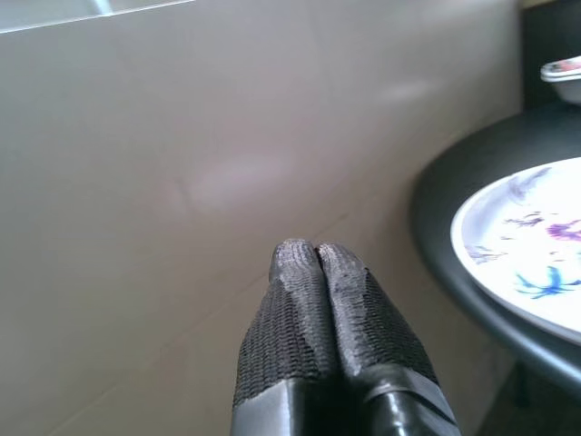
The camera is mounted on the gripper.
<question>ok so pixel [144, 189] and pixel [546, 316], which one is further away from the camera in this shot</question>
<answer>pixel [144, 189]</answer>
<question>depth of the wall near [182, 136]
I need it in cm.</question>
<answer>26.8</answer>
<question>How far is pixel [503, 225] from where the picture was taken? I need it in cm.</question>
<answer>29.8</answer>
